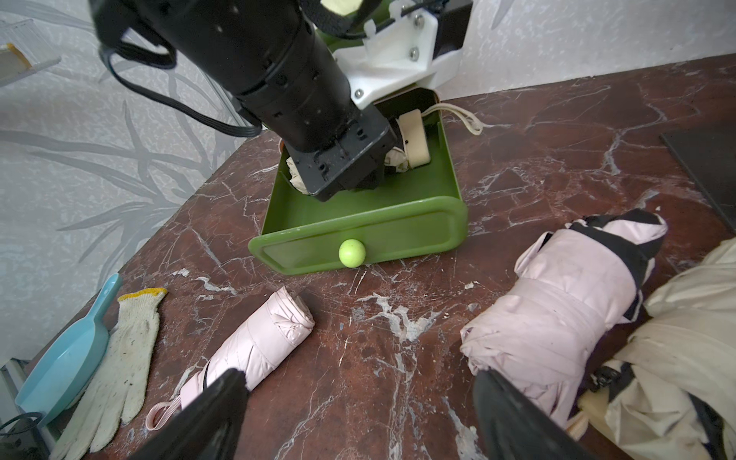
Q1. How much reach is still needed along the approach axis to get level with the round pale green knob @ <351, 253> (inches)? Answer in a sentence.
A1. Measured along the approach axis, the fingertips are short of the round pale green knob @ <351, 253> by 5.6 in.

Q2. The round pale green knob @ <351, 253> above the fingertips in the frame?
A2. Yes.

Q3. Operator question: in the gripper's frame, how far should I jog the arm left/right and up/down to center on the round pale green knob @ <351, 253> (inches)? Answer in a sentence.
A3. To line the gripper up with the round pale green knob @ <351, 253> in its own frame, it should move 0.4 in left and 1.3 in down.

